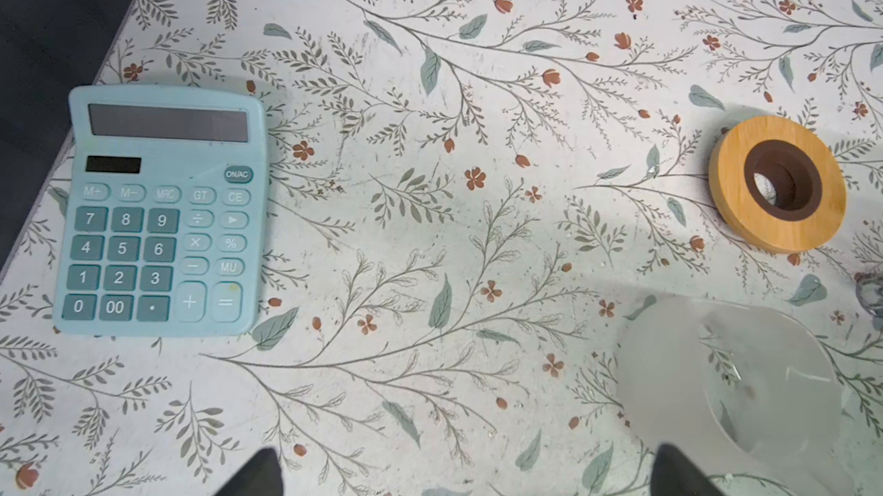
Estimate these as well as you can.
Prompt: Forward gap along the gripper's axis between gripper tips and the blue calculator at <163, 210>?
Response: ~200 millimetres

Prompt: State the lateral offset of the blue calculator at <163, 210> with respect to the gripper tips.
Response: Left by 188 millimetres

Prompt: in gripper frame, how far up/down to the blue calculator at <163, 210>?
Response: Down by 39 millimetres

